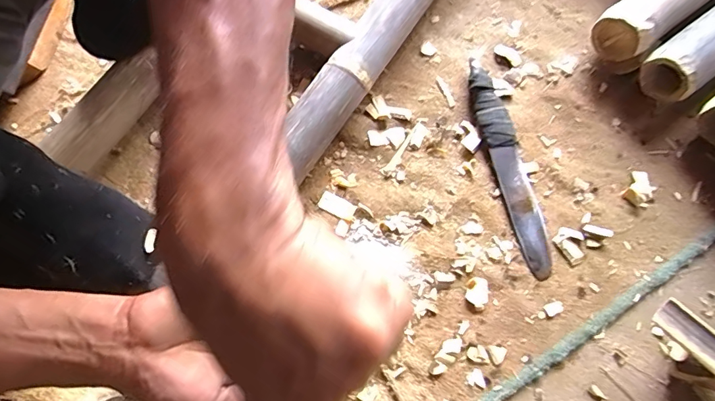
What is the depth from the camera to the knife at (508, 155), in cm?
52.9
